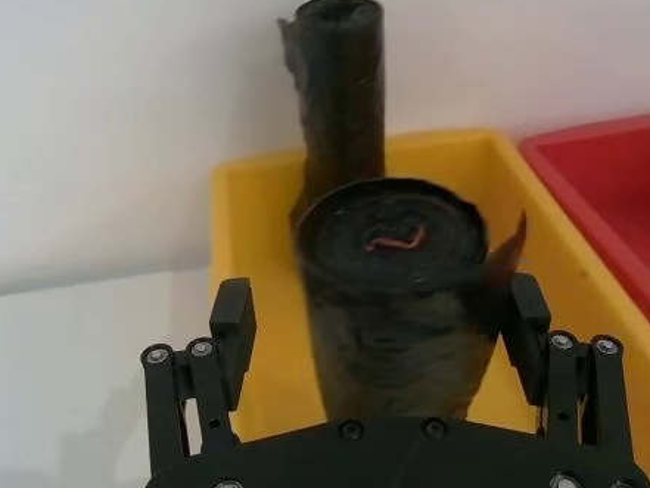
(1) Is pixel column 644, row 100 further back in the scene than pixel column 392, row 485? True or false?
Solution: True
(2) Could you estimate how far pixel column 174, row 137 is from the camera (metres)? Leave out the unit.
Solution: 0.353
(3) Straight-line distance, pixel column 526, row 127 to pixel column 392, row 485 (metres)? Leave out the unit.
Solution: 0.317
